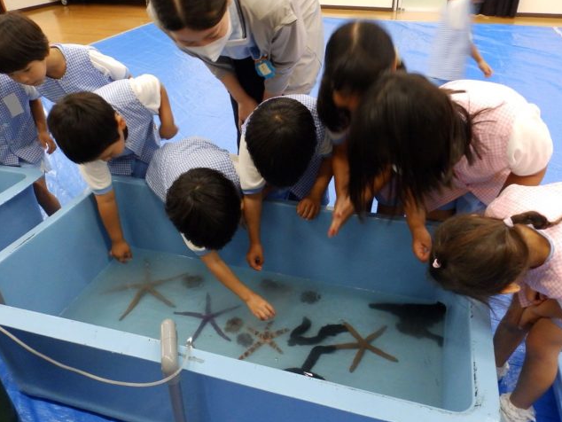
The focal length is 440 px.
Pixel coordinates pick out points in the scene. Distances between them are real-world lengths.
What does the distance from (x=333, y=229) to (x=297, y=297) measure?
285mm

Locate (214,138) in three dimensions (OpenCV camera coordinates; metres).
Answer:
(-0.34, -0.37, 2.26)

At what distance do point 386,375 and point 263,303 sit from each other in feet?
1.19

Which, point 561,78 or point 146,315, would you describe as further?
point 561,78

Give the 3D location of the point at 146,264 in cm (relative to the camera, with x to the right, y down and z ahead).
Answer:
(-45, 18, 149)

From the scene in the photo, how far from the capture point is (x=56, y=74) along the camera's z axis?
139 cm

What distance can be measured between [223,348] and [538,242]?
819 millimetres

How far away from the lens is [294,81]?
55.1 inches

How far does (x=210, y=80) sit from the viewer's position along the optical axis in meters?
2.98

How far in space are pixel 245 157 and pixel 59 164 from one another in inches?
56.7

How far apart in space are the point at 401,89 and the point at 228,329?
0.82 meters

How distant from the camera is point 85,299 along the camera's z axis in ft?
4.52

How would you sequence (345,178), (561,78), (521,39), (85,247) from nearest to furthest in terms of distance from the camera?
(345,178), (85,247), (561,78), (521,39)

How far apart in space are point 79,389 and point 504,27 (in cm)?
434

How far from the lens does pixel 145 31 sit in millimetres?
4211

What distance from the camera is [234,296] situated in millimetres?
1350

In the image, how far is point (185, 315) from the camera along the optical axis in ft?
4.31

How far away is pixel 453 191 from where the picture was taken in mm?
1125

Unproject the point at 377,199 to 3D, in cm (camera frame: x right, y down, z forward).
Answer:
(30, -4, 136)

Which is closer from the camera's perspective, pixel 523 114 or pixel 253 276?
pixel 523 114

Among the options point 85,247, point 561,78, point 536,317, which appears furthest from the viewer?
point 561,78

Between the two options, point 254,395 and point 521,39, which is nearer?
point 254,395

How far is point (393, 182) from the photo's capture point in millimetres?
1055
